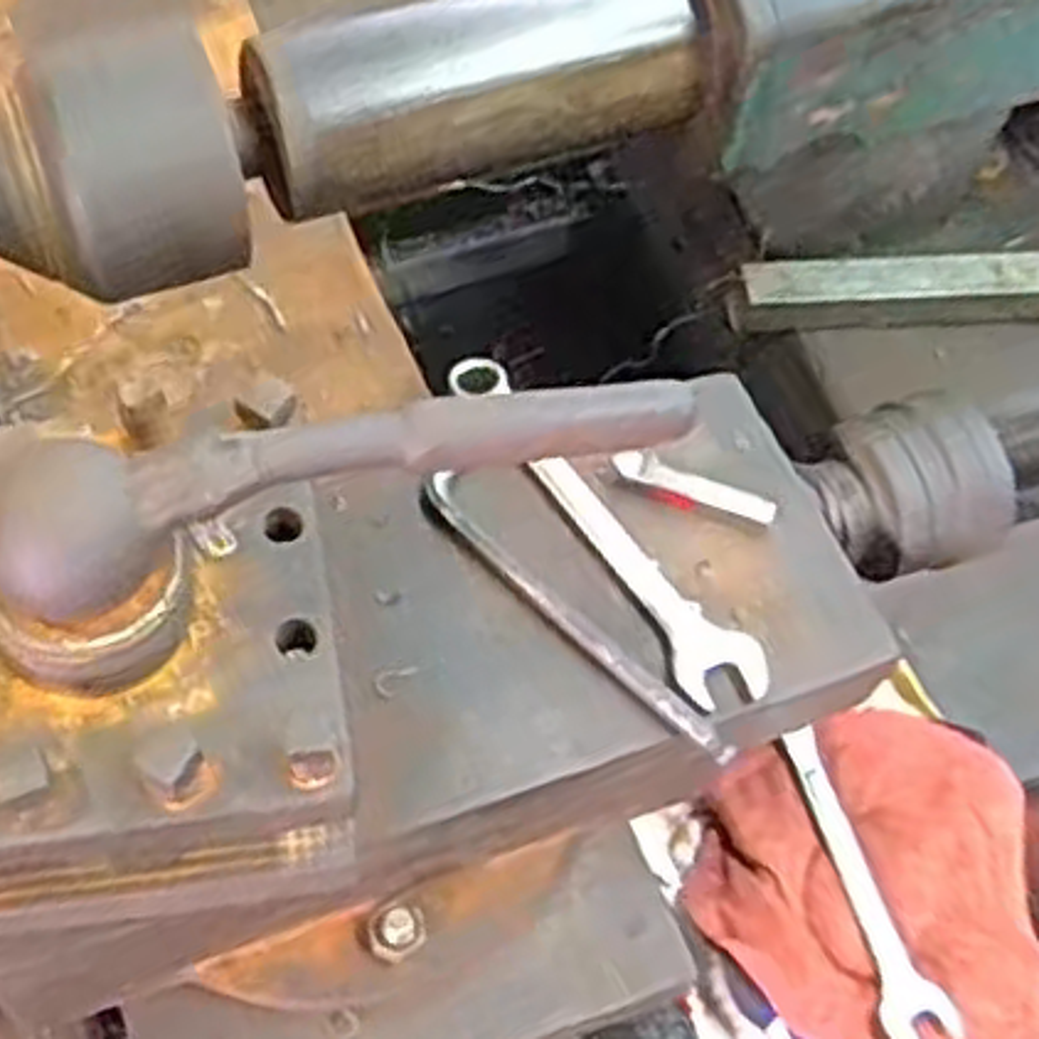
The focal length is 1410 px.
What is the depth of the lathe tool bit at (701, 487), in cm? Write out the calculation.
Opposite edges: (611, 456), (774, 521)
True size across the view ≈ 6.6 cm
Apparent size = √((774 - 611)² + (521 - 456)²) = 175 px
Distance from the camera = focal length · true size / apparent size = 1410 · 6.6 / 175 = 53.2 cm
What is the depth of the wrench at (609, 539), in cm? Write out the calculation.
Opposite edges: (498, 363), (750, 699)
True size across the view ≈ 15.6 cm
Apparent size = √((750 - 498)² + (699 - 363)²) = 420 px
Distance from the camera = focal length · true size / apparent size = 1410 · 15.6 / 420 = 52.4 cm
